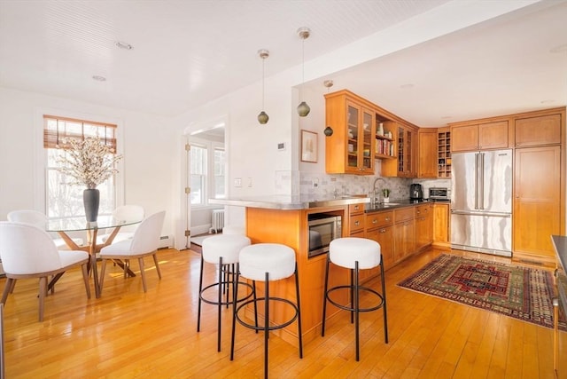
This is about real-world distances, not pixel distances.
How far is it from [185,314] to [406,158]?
443 centimetres

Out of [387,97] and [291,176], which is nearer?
[291,176]

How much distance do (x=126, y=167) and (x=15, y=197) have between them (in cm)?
140

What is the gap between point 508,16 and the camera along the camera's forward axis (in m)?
1.67

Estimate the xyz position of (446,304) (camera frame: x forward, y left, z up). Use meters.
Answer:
(2.59, -1.64, -1.16)

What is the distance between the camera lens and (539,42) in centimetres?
217

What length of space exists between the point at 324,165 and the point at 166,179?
10.4 feet

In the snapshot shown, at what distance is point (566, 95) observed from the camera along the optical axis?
340 cm

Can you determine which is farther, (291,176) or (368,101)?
(368,101)

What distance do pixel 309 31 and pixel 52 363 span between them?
3.09 m

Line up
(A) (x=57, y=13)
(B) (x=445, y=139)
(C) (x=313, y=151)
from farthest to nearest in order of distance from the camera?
(B) (x=445, y=139) > (C) (x=313, y=151) > (A) (x=57, y=13)

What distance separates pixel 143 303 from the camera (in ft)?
8.58

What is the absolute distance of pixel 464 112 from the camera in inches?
164

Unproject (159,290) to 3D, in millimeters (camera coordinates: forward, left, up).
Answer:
(2941, 1418, -1159)

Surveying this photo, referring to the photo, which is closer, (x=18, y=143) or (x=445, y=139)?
(x=18, y=143)

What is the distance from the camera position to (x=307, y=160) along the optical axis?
10.1ft

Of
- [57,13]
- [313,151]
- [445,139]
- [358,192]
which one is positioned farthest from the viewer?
[445,139]

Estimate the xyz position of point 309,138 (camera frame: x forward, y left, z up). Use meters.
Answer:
(3.10, -0.32, 0.61)

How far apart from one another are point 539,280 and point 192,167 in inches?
238

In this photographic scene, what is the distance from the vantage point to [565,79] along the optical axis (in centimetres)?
288

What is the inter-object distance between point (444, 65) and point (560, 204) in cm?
331

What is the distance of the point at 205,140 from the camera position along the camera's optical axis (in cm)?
560

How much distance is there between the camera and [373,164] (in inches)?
151
